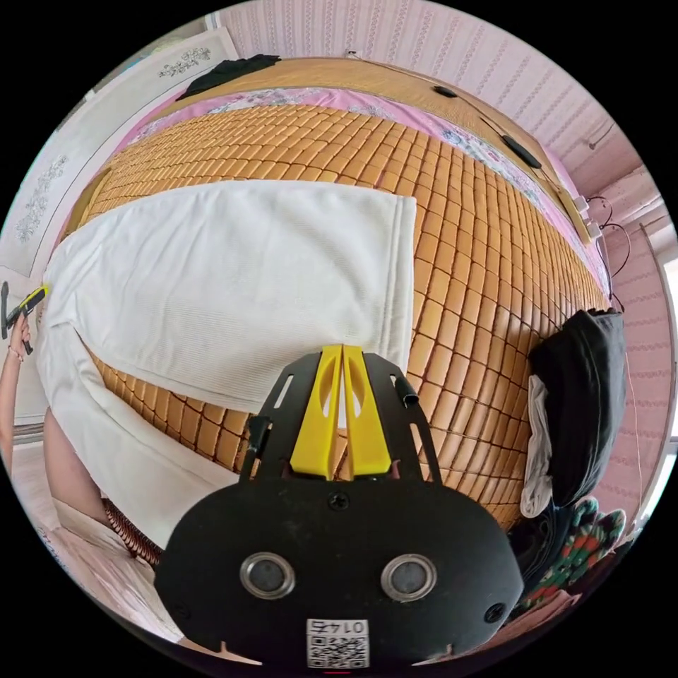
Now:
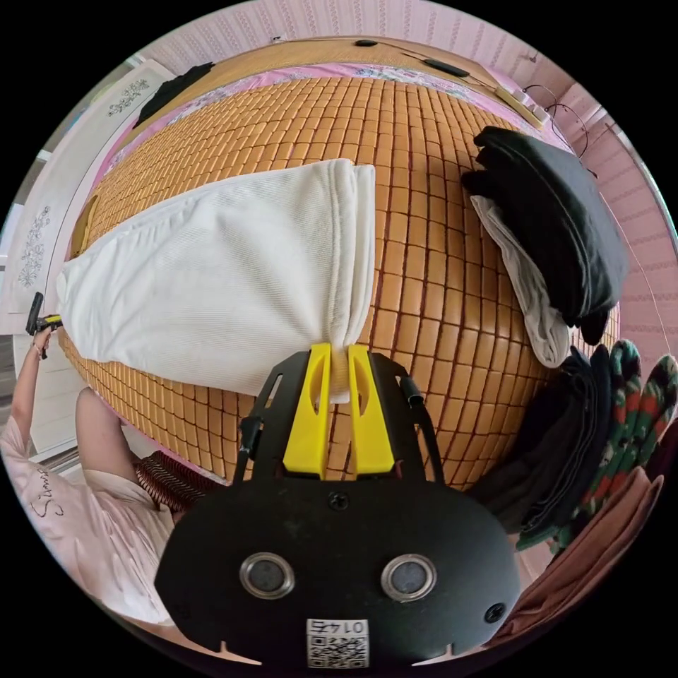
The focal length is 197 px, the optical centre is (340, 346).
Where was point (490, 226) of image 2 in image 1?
[532, 411]
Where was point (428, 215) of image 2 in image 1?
[490, 402]
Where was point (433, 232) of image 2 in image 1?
[488, 421]
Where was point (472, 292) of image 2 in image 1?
[495, 473]
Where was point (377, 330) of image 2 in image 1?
hidden
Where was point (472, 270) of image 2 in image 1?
[502, 455]
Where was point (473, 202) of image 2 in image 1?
[529, 384]
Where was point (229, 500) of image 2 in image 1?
on the gripper
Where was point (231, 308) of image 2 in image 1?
hidden
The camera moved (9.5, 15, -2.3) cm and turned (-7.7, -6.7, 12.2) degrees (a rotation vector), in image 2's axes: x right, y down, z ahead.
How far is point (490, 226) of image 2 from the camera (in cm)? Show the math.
Match in image 1: (532, 411)
Lens distortion: too large to triangulate
Estimated depth ≈ 17.0 cm
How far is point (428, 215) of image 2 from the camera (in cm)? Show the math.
Match in image 1: (490, 402)
Lens distortion: too large to triangulate
Estimated depth ≈ 18.5 cm
